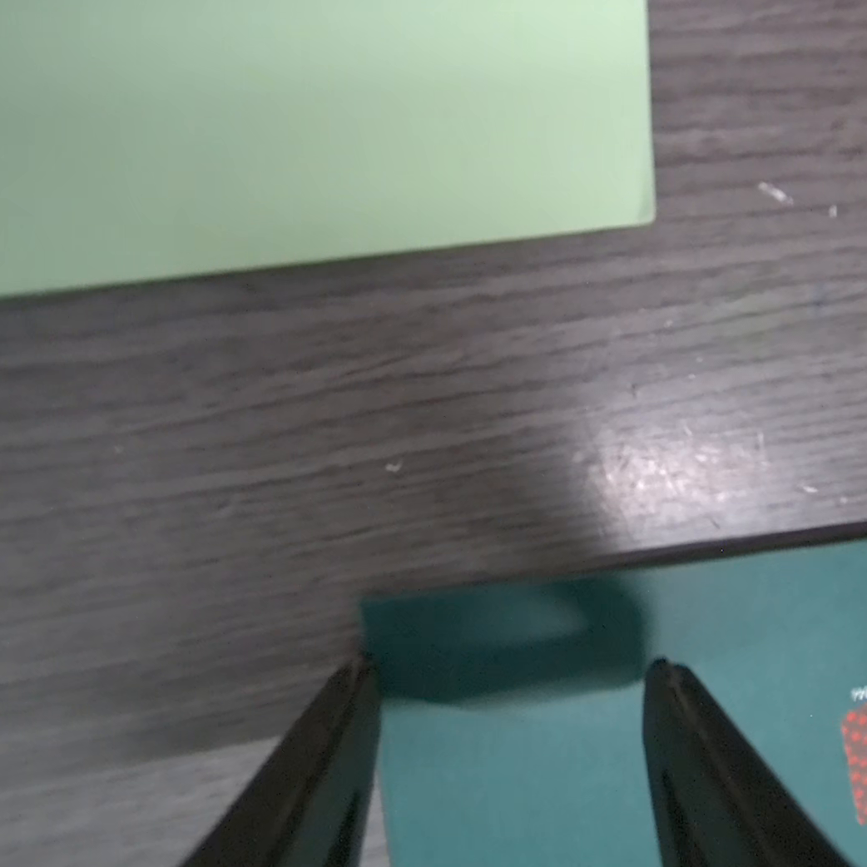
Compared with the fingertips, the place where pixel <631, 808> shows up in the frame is lower.
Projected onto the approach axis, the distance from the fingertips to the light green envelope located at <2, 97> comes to 8 millimetres.
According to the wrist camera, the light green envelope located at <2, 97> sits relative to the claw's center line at 87 millimetres up.
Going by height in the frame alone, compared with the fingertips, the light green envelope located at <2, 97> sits higher.
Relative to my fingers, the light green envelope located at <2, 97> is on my left.
